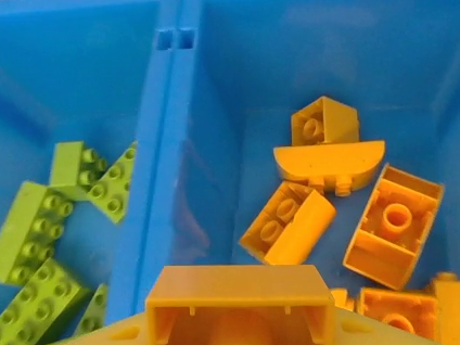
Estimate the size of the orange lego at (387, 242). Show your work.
Actual size ≈ 5.9 cm
Endpoints: (372, 278), (416, 177)
Apparent size = √((416 − 372)² + (278 − 177)²) = 110 px
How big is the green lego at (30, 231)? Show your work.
Actual size ≈ 6.2 cm
Endpoints: (7, 283), (50, 189)
Apparent size = √((50 − 7)² + (283 − 189)²) = 103 px
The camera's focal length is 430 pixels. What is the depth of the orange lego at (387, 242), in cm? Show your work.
Distance = focal length × actual size ÷ apparent size = 430 × 5.9 ÷ 110 = 23.1 cm
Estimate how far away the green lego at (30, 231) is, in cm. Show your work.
Distance = focal length × actual size ÷ apparent size = 430 × 6.2 ÷ 103 = 25.9 cm
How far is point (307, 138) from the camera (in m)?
0.27
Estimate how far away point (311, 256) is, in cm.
25.1
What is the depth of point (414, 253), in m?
0.21
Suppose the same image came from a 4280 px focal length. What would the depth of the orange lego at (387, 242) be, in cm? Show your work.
Distance = focal length × actual size ÷ apparent size = 4280 × 5.9 ÷ 110 = 229.6 cm
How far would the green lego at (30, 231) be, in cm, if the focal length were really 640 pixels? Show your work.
Distance = focal length × actual size ÷ apparent size = 640 × 6.2 ÷ 103 = 38.5 cm
